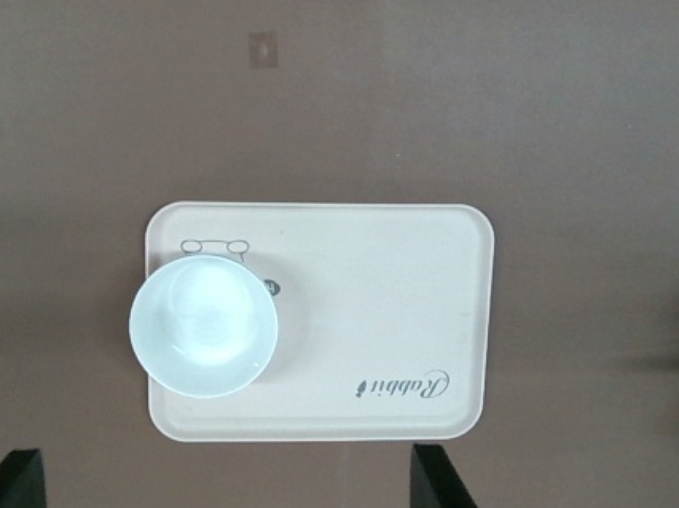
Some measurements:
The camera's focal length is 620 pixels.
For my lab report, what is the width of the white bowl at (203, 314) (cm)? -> It's about 11.9 cm across.
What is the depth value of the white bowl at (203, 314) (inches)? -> It's 21.2 in away.
